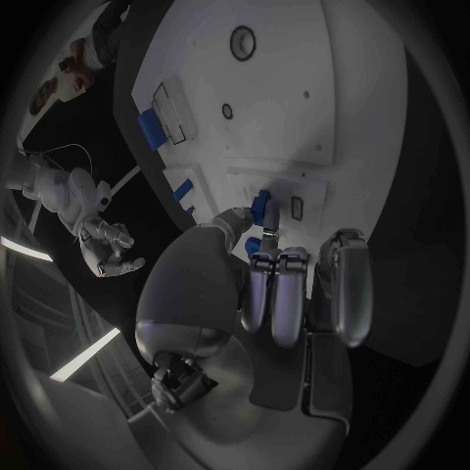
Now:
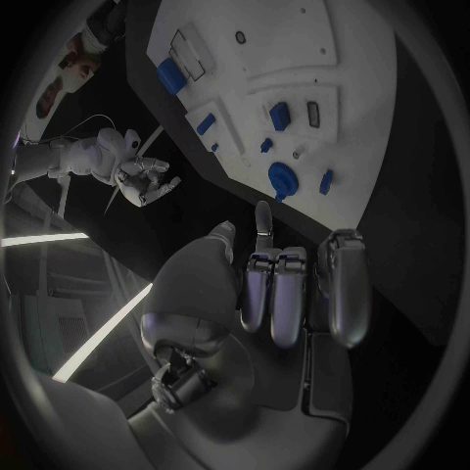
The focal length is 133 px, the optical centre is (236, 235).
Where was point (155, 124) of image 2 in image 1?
[133, 163]
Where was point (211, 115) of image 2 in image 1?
[188, 180]
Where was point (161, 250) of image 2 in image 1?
[129, 295]
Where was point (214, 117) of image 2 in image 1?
[192, 183]
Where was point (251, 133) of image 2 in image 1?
[228, 207]
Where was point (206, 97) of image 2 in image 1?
[185, 160]
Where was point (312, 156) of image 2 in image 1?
[291, 240]
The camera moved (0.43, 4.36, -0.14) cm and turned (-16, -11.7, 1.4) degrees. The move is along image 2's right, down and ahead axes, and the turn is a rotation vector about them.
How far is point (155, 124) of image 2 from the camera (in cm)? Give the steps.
Match in image 1: (133, 163)
Lens distortion: too large to triangulate
Depth ~ 102.4 cm
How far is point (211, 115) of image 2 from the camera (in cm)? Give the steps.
Match in image 1: (188, 180)
Lens distortion: too large to triangulate
Depth ~ 20.7 cm
